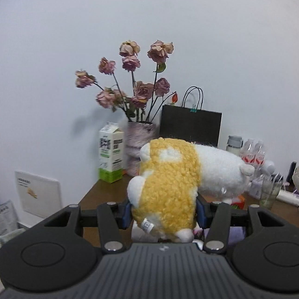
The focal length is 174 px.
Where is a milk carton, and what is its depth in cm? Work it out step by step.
Pixel: (111, 155)
Opposite edges: (111, 122), (111, 182)
Apparent span = 182 - 122 = 60 px
True span ≈ 23.4 cm
Distance from the camera = focal length × true span / apparent span = 174 × 23.4 / 60 = 67.9 cm
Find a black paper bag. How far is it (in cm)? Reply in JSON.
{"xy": [191, 125], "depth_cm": 71.0}
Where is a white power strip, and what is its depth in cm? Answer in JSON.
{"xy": [289, 198], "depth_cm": 60.1}
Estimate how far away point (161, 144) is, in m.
0.15
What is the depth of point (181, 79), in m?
0.76
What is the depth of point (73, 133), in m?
0.83
